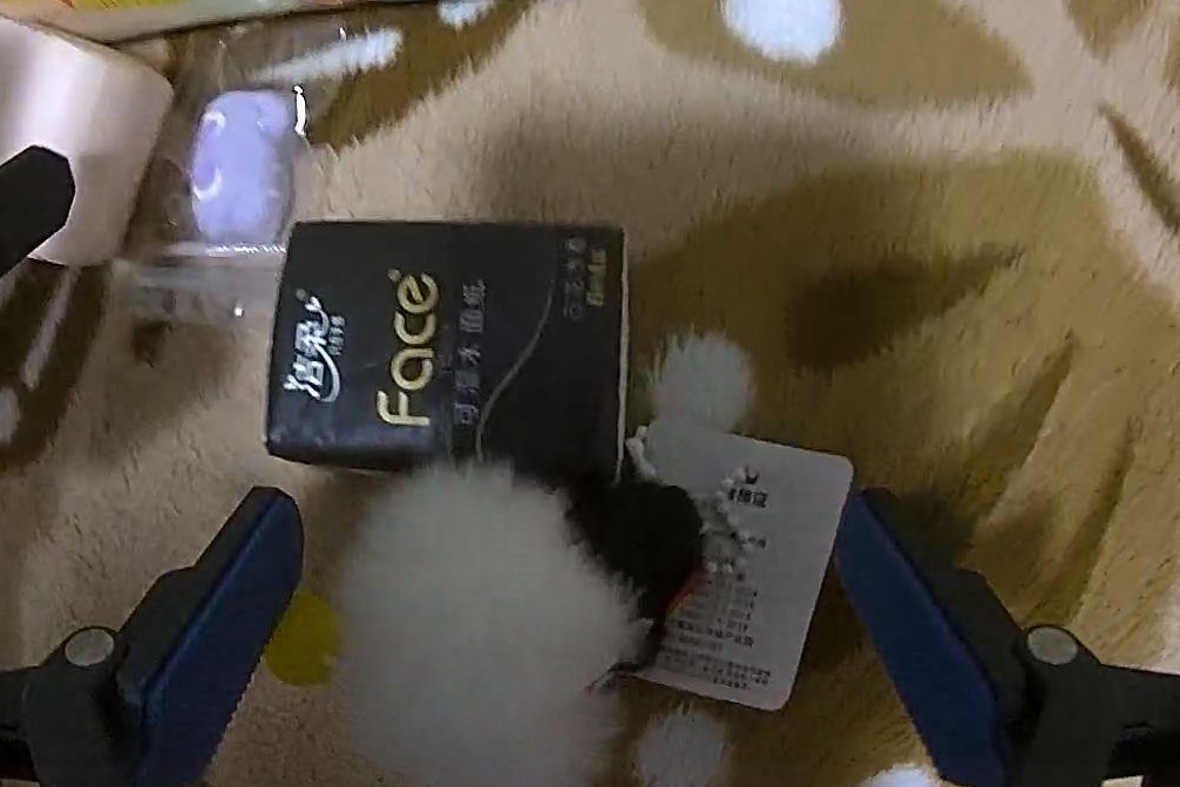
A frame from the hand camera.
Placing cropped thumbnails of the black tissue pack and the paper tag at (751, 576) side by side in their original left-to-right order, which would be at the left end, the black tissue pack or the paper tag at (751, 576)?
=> The black tissue pack.
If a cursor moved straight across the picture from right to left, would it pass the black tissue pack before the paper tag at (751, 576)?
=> No.
